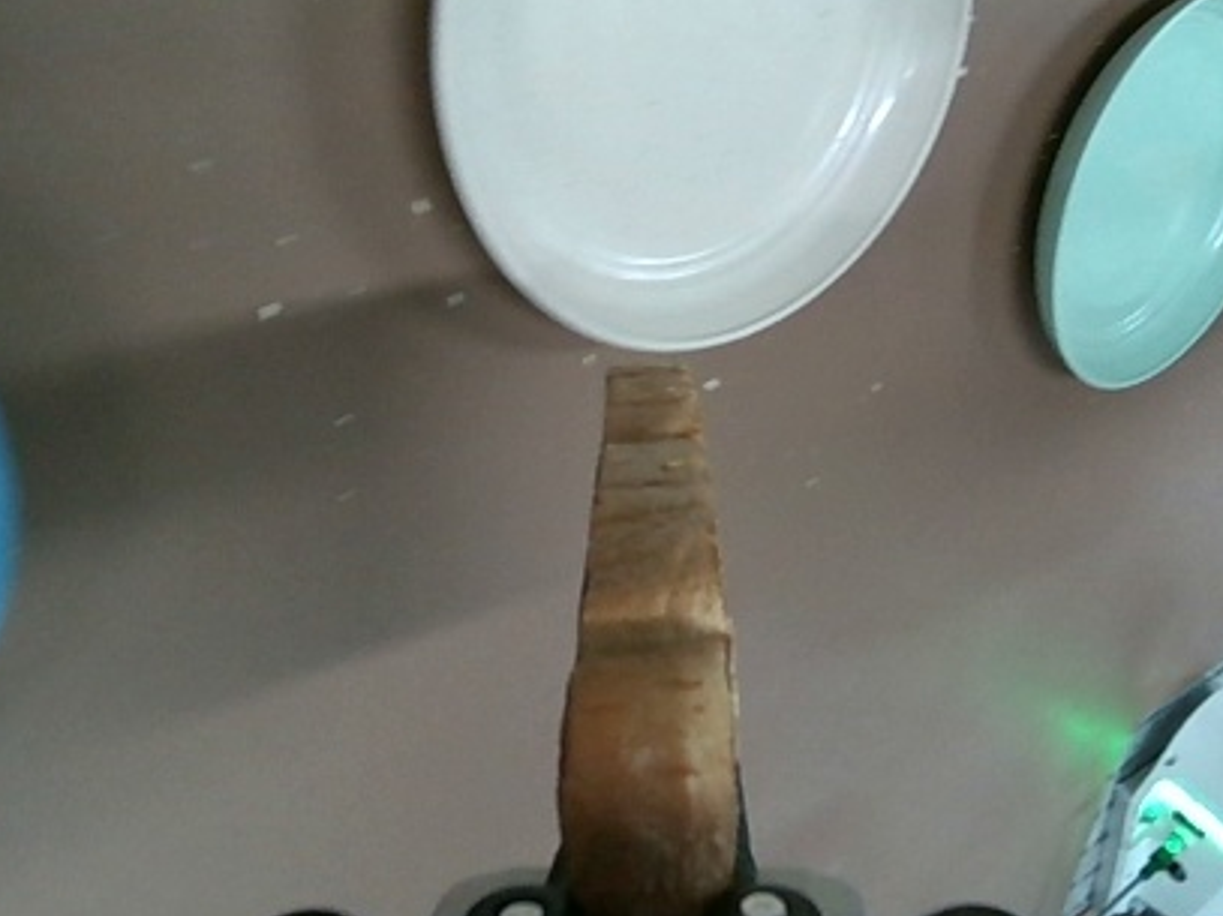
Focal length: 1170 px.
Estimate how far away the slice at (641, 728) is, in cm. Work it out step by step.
Real size ≈ 1.8 cm
Opposite edges: (563, 728), (734, 728)
Apparent size = 734 - 563 = 171 px
Depth = focal length × real size / apparent size = 1170 × 1.8 / 171 = 12.3 cm
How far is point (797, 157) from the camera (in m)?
0.41
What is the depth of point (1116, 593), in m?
0.78
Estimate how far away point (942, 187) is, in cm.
48.4
